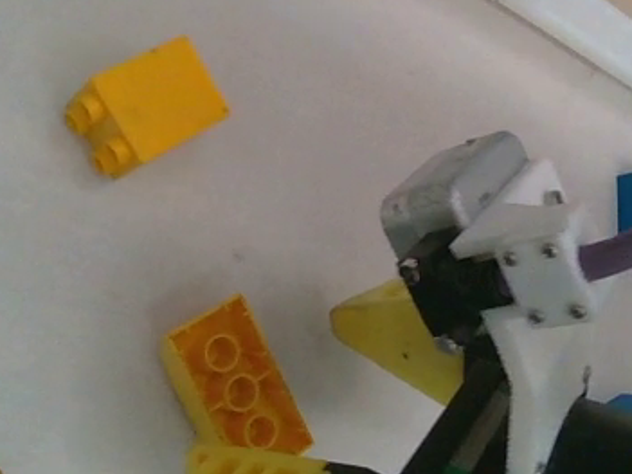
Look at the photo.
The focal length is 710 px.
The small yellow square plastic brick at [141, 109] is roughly 30 mm across.
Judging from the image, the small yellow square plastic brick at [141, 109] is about 47 mm long.
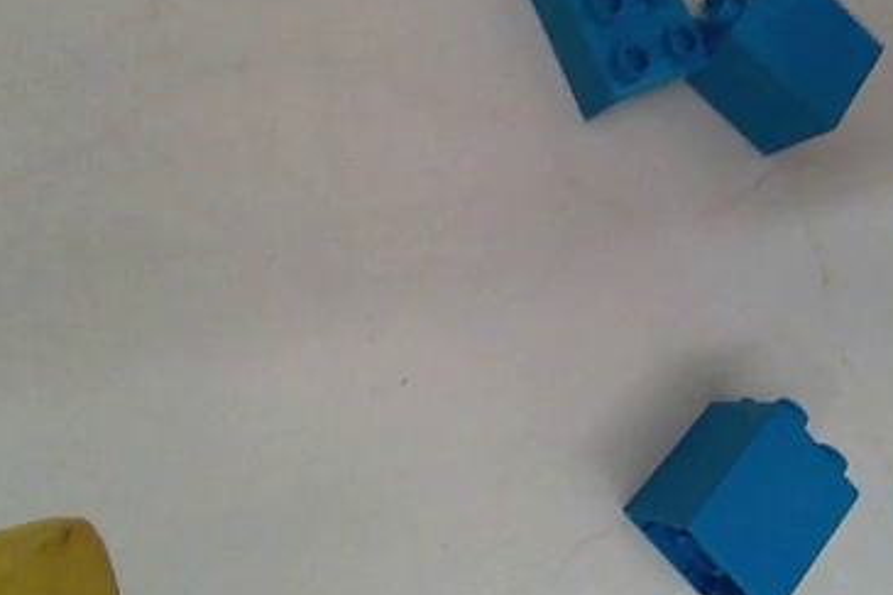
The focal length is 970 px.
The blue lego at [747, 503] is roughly 41 mm across.
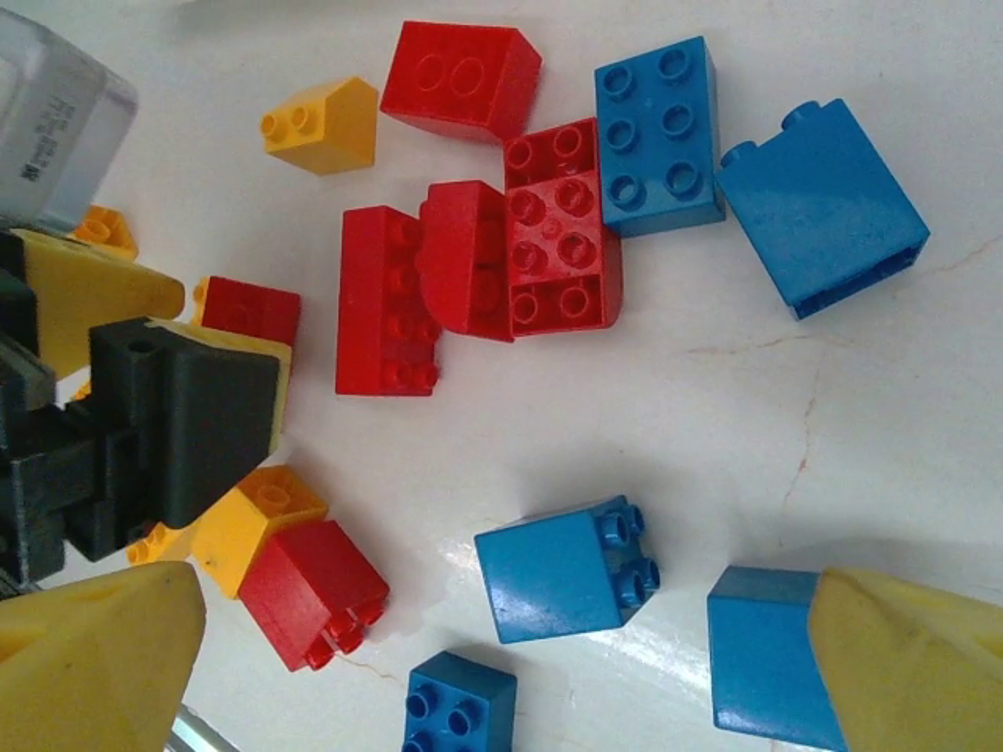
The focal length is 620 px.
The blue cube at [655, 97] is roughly 32 mm across.
